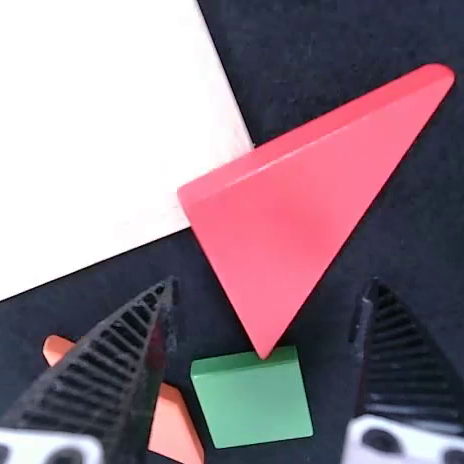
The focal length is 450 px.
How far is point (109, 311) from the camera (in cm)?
14.9
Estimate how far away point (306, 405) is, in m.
0.155
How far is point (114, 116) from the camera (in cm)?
11.8
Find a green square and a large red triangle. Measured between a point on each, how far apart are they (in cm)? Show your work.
Green square: at (252, 399), depth: about 15.4 cm
Large red triangle: at (272, 214), depth: about 12.1 cm
Gap across the image: about 6.1 cm
Depth gap = 15.4 - 12.1 = 3.3 cm
Straight-line distance = sqrt(gap across the image^2 + depth gap^2) = sqrt(6.1^2 + 3.3^2) = 6.9 cm
